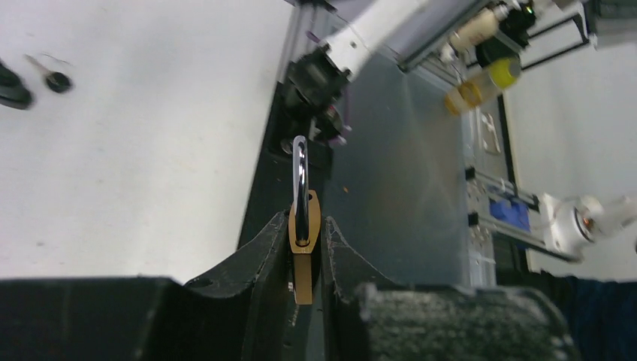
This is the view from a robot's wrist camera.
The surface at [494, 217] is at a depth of 0.787 metres.
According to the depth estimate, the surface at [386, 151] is 0.690 metres from the camera.
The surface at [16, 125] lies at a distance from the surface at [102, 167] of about 0.102 metres.
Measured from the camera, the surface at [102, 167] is 0.422 metres away.
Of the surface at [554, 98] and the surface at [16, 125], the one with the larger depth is the surface at [554, 98].
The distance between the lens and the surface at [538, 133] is 2.313 metres.
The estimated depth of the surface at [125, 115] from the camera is 0.454 metres.
